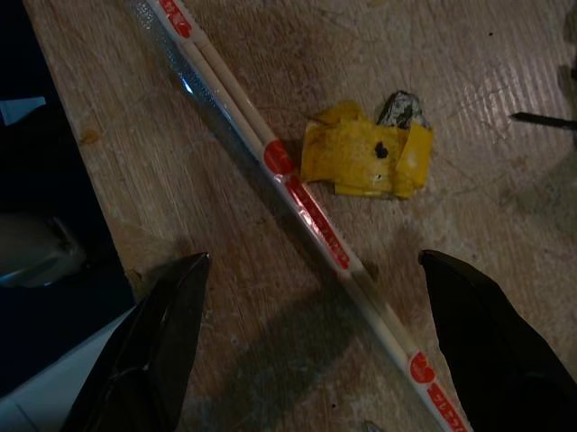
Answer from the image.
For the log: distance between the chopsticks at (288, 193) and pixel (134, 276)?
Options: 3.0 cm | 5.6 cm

5.6 cm

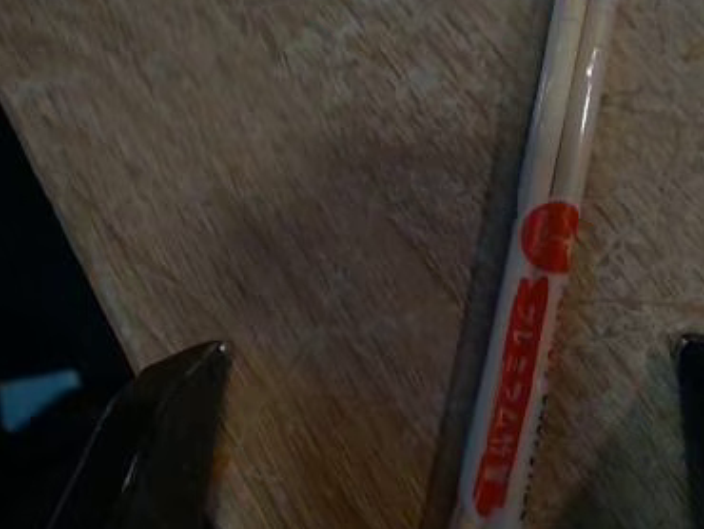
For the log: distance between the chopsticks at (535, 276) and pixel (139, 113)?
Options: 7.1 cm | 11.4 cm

7.1 cm

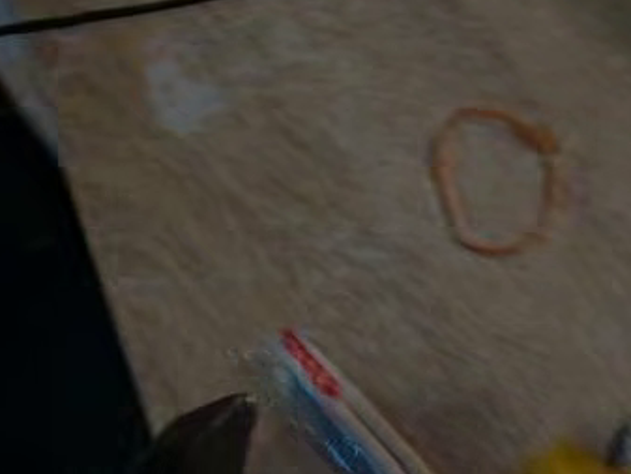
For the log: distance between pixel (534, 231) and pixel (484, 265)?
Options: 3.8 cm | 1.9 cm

1.9 cm

